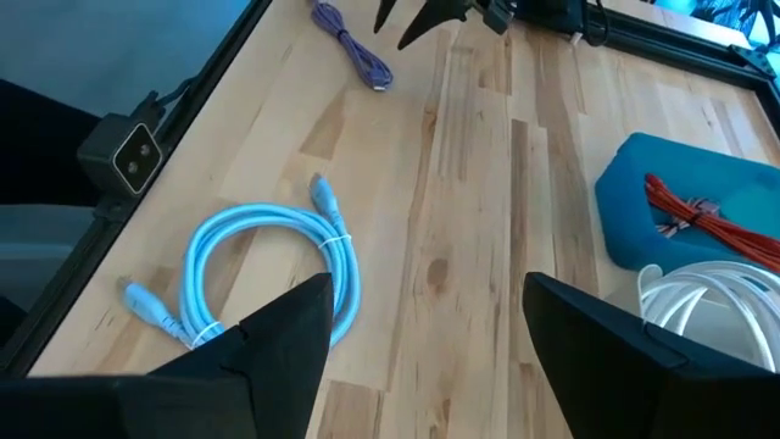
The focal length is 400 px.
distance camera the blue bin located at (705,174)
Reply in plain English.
That's 41.4 cm.
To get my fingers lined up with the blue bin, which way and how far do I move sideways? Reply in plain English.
Estimate: 31.4 cm to the right.
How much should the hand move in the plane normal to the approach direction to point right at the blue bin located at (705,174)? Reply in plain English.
Move the gripper 31.4 cm to the right and 4.5 cm down.
